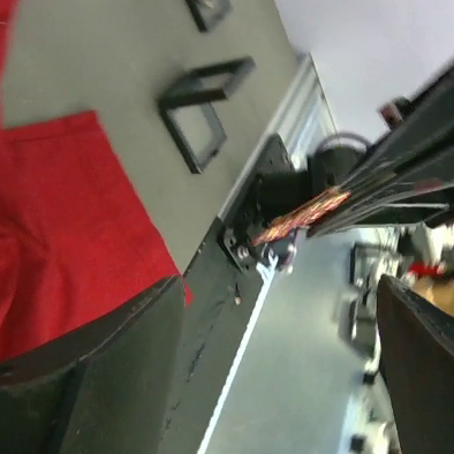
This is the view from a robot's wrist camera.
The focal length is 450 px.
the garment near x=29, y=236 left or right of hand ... Left.
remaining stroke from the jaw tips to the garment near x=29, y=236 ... 9 cm.
